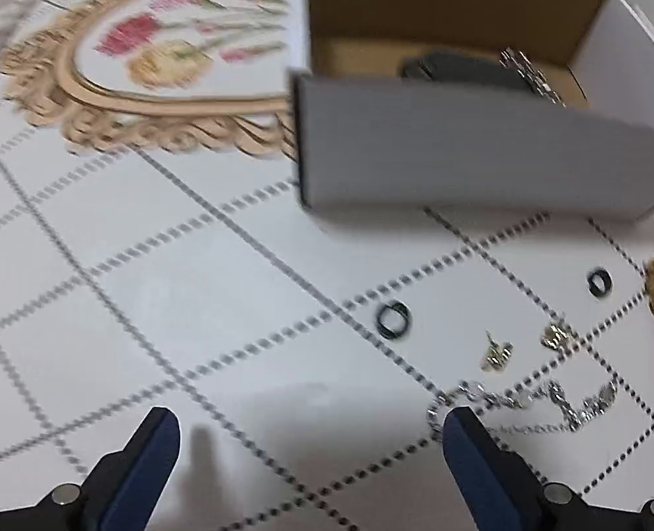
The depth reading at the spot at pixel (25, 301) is one hundred forty-two millimetres.
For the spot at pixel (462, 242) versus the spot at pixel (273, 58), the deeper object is the spot at pixel (273, 58).
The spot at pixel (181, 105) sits one hundred eighty-one millimetres from the camera.
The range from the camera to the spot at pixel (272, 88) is one hundred eighty-six millimetres.
